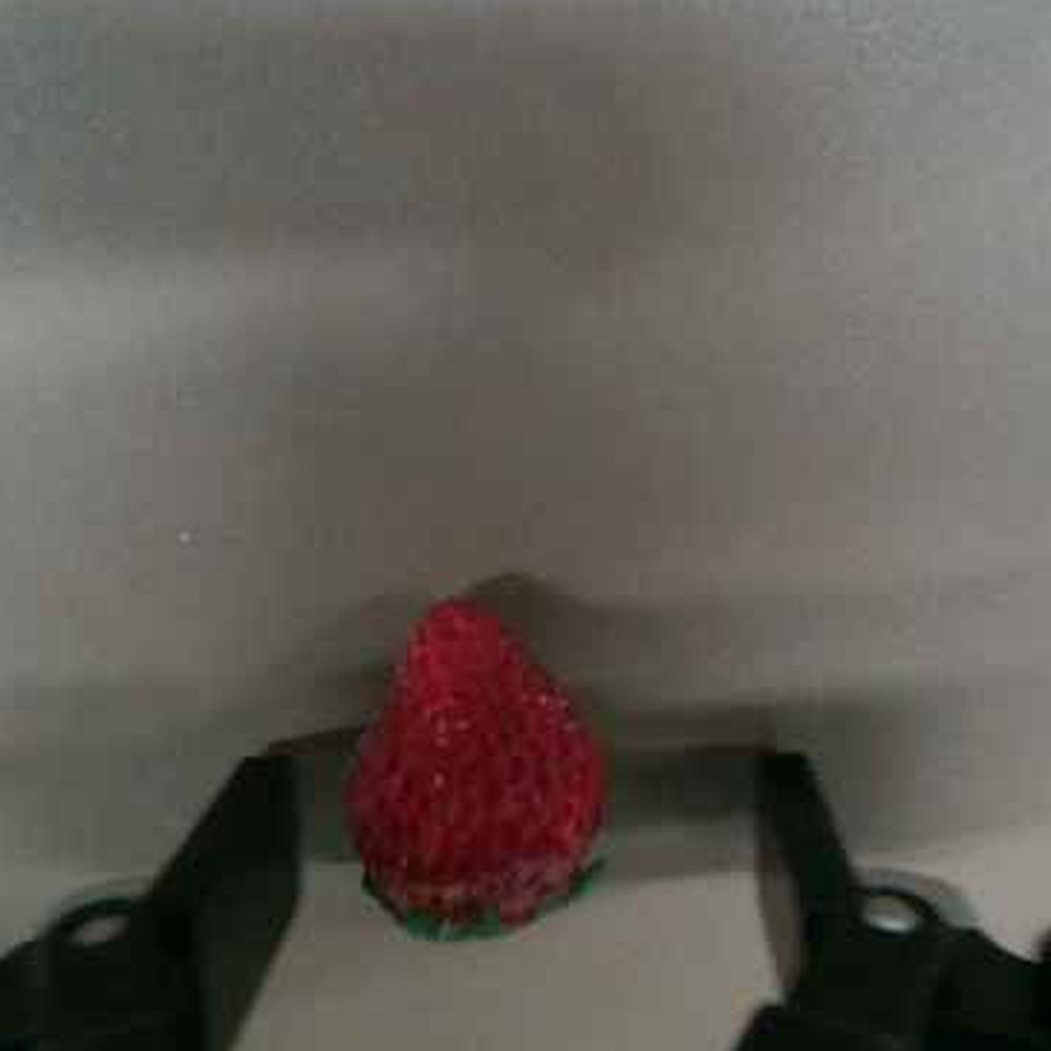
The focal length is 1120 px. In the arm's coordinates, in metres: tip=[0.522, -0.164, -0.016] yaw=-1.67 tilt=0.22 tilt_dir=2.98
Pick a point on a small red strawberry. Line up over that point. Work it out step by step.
Small red strawberry: at (480, 769)
Going straight down, the gripper lands at: (525, 798)
Offset right in the picture ≈ -0.003 m
Offset up in the picture ≈ 0.027 m
Picture right, in the arm's axes = (cos(yaw), sin(yaw)) = (cos(-1.67), sin(-1.67)) = (-0.099, -0.995)
Picture up, in the arm's axes = (-sin(yaw), cos(yaw)) = (0.995, -0.099)
Move = offset right × picture right + offset up × picture up = -0.003 × (-0.099, -0.995) + 0.027 × (0.995, -0.099) = (0.027, 0.000) m
New position = tip + move = (0.522, -0.164) + (0.027, 0.000) = (0.549, -0.164) m
Length of the move = √(0.027² + 0.000²) = 0.027 m
Lined up before the move (within 0.02 m)? 0.027 ≥ 0.02, so no
